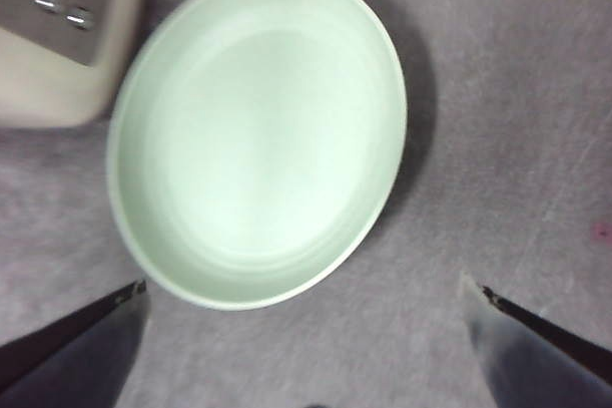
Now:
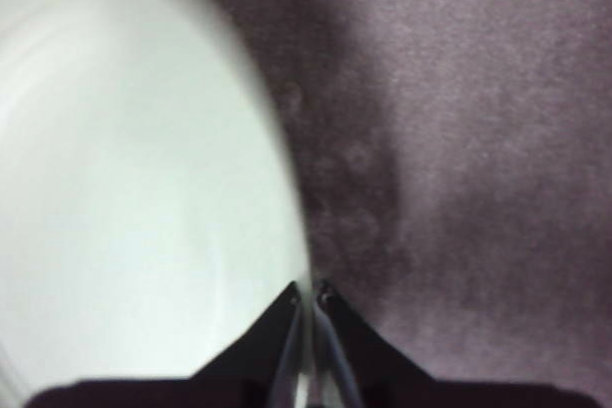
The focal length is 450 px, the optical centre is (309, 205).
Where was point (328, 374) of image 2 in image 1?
on the gripper
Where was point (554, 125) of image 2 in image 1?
[492, 69]
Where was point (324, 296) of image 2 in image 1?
on the gripper
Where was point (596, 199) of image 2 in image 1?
[514, 107]
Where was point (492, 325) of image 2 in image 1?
[460, 180]
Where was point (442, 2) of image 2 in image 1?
[430, 5]
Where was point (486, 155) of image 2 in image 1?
[456, 88]
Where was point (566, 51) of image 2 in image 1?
[498, 29]
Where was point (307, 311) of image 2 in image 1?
on the gripper
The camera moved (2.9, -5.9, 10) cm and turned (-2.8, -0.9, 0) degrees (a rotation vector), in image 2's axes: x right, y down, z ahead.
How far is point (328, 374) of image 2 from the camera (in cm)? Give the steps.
Same point in image 1: it moves with the camera, so can't triangulate
Depth ≈ 10.1 cm
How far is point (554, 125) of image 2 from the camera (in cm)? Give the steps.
Same point in image 1: (492, 69)
Lens distortion: small
With the camera's turn undone = (492, 69) rotated by (2.8, 0.9, 0) degrees = (503, 44)
Shift in y = 44 − 125 = -81 px
Pixels from centre = 44 − 205 = -161 px
Depth = (focal length × move down − pixels from centre × move ahead) ÷ shift = (450 × (-5.9) − (-161) × 10) ÷ (-81) = (-2655 − (-1610)) ÷ (-81) = -1045 ÷ (-81) = 12.9 cm
